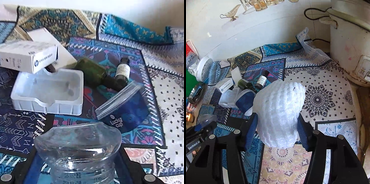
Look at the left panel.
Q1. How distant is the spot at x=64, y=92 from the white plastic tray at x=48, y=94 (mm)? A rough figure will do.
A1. My estimate is 26 millimetres.

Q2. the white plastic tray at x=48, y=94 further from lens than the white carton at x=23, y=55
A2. yes

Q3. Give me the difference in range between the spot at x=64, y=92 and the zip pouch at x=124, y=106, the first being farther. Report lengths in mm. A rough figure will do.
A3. Estimated 63 millimetres.

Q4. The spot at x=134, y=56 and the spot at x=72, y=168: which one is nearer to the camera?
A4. I'd say the spot at x=72, y=168.

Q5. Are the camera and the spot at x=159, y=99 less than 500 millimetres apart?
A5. yes

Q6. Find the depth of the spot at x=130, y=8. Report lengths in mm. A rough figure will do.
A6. About 377 millimetres from the camera.

